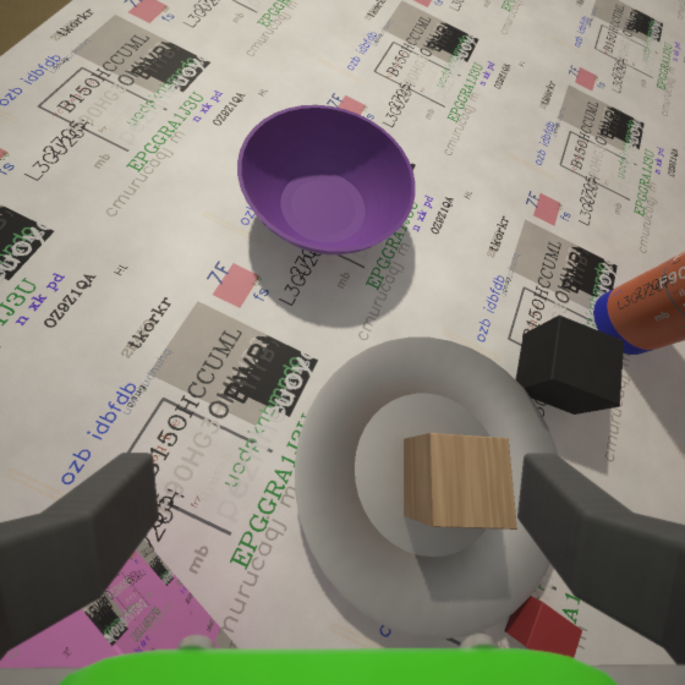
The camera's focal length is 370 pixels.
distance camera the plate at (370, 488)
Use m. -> About 0.248 m from the camera.
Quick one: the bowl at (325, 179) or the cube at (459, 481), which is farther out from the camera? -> The bowl is the more distant one.
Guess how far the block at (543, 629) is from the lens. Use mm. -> I'd say 221 mm.
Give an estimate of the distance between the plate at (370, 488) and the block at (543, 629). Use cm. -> Around 12.8 cm, point to point.
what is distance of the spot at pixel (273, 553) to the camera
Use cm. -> I'd estimate 23.0 cm.
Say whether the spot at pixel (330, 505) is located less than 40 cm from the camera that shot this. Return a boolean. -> true
